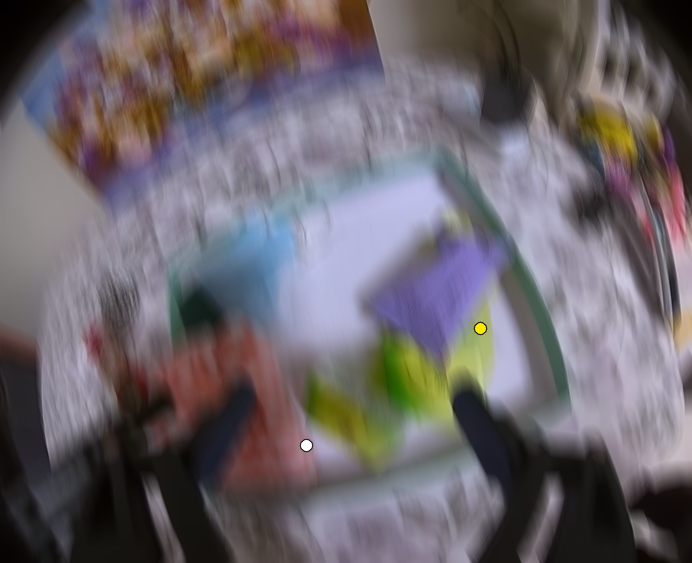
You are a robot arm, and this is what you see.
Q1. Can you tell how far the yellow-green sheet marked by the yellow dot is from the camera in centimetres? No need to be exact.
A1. 17 cm

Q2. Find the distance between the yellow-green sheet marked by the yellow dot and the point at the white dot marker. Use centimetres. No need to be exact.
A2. 14 cm

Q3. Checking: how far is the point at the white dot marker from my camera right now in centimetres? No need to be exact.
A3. 15 cm

